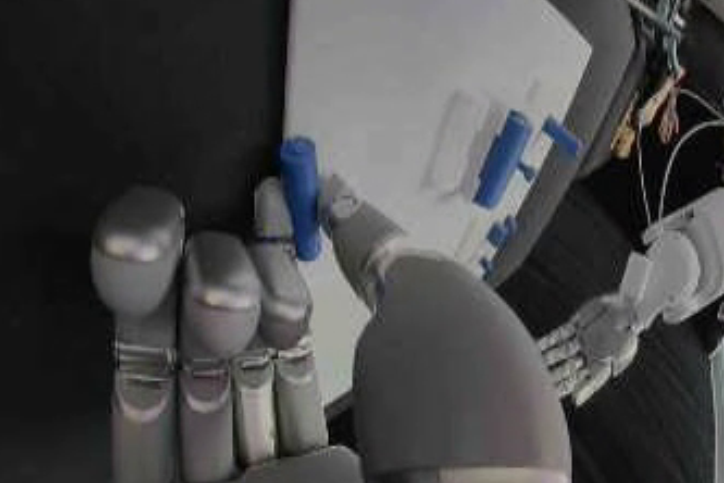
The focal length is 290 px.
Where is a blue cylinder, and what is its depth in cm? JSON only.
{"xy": [507, 146], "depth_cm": 17.6}
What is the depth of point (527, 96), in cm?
20.6
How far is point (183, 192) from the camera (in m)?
0.111
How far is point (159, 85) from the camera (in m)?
0.082
